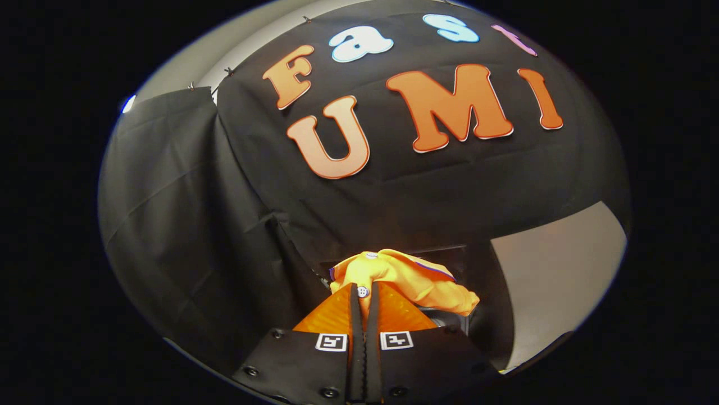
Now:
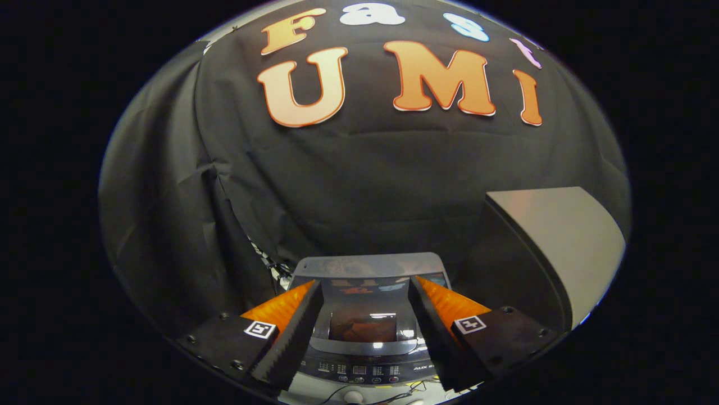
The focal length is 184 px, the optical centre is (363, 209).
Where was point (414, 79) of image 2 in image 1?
[426, 117]
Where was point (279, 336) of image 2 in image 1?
on the gripper
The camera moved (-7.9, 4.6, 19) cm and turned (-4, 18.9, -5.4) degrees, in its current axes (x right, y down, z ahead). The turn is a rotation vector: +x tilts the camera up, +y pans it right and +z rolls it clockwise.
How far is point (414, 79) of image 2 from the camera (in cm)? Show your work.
Same point in image 1: (426, 117)
Lens distortion: too large to triangulate
Depth ≈ 39.8 cm
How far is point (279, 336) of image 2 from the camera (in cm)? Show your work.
Same point in image 1: it moves with the camera, so can't triangulate
Depth ≈ 6.7 cm
